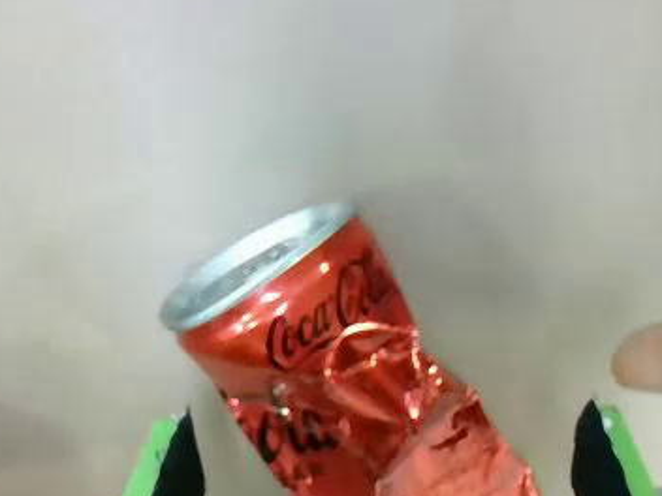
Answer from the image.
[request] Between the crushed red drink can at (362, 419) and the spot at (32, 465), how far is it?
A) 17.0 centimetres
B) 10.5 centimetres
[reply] B)
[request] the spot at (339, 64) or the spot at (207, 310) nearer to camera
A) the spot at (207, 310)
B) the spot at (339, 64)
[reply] A)
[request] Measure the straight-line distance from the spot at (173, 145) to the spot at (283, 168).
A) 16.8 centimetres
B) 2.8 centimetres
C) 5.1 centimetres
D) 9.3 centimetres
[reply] B)
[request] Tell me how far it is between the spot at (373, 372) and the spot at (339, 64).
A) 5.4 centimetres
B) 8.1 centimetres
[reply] B)
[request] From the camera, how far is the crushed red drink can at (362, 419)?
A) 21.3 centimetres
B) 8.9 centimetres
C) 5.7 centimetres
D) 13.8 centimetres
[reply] D)
